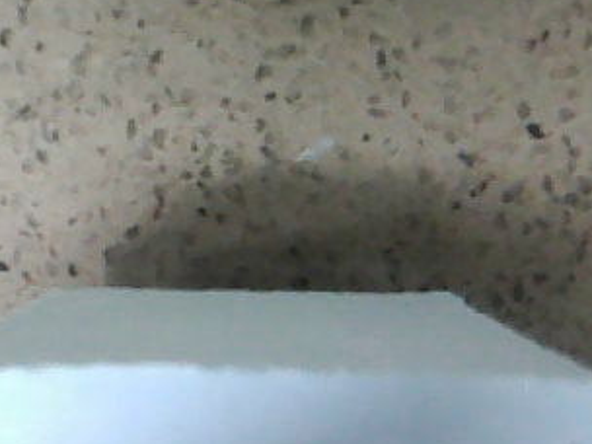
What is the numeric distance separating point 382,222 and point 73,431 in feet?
0.27

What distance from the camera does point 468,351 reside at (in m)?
0.10

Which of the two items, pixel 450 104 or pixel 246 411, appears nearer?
pixel 246 411

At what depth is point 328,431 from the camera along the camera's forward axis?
3.32 inches

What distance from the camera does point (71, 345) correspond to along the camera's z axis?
91 millimetres

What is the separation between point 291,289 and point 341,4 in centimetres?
4.6

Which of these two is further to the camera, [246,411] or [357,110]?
[357,110]

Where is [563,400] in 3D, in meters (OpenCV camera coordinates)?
(0.024, 0.016, 0.087)

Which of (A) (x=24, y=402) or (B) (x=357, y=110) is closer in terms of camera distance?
(A) (x=24, y=402)

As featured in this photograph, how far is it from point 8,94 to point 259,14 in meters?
0.04

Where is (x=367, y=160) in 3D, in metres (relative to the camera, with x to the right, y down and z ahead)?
(0.011, -0.010, 0.154)

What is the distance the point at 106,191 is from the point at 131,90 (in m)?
0.02

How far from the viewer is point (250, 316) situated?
10.9 centimetres

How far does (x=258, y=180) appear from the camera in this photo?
0.15 meters

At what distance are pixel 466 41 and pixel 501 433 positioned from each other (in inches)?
3.28

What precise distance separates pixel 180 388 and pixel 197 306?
0.03 metres

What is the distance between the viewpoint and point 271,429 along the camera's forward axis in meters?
0.08

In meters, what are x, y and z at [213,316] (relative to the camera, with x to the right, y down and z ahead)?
(-0.009, 0.011, 0.108)

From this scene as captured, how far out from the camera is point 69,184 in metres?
0.15

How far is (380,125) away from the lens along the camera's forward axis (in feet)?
0.51

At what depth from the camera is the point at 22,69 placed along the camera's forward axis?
0.15 m
